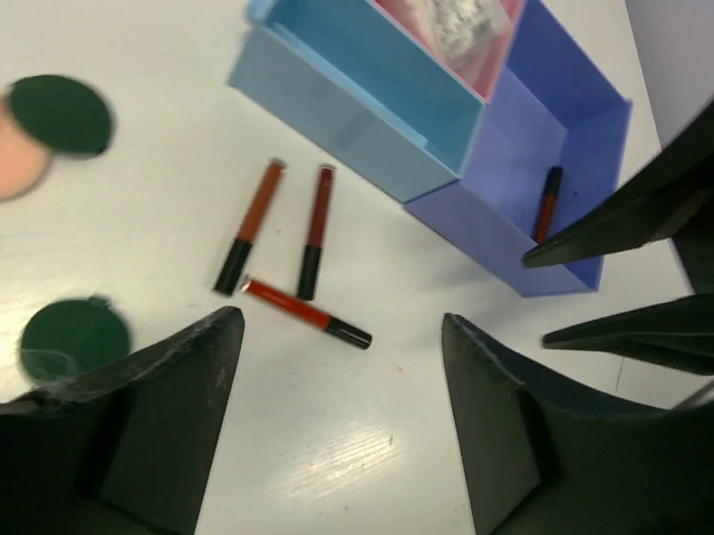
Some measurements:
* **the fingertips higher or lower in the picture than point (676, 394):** Higher.
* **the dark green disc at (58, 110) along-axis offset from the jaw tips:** 14.4 centimeters.
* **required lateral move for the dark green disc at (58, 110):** Left.
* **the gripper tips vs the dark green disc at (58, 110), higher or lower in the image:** Lower.
